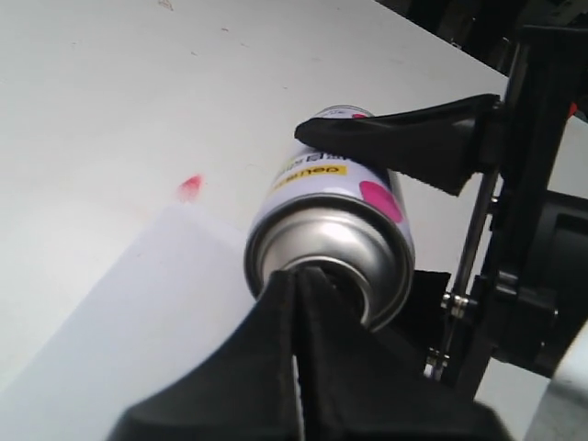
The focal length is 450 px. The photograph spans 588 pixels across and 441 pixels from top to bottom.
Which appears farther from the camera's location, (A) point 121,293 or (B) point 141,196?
(B) point 141,196

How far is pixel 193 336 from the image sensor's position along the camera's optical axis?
0.945 feet

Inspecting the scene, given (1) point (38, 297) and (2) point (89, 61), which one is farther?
(2) point (89, 61)

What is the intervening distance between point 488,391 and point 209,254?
0.230 m

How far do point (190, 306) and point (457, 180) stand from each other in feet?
0.658

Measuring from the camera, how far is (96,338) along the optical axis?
0.270 metres

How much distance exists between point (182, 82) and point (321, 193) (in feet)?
1.079

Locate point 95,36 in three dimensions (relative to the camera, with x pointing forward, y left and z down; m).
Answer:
(0.431, 0.186, -0.155)

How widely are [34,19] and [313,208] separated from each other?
0.403 meters

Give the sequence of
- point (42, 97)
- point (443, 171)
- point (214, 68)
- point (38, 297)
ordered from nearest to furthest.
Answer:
1. point (443, 171)
2. point (38, 297)
3. point (42, 97)
4. point (214, 68)

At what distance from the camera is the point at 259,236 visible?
15.0 cm

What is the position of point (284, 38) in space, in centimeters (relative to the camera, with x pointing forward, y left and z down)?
(53.9, 1.0, -19.2)

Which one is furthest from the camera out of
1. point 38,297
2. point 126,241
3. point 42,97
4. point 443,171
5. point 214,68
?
point 214,68

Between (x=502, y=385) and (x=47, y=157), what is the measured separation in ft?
1.247

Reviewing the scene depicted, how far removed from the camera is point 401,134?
0.550ft

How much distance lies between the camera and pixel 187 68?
44.8 cm

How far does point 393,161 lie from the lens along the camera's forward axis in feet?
0.559

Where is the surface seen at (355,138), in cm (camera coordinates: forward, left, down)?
(17.3, -2.4, -2.4)

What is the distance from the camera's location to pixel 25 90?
1.198 ft

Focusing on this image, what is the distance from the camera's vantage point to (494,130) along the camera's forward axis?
0.538 ft

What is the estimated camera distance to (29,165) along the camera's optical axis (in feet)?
1.070

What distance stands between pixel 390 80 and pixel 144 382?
0.443 metres

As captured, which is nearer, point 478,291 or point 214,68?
point 478,291
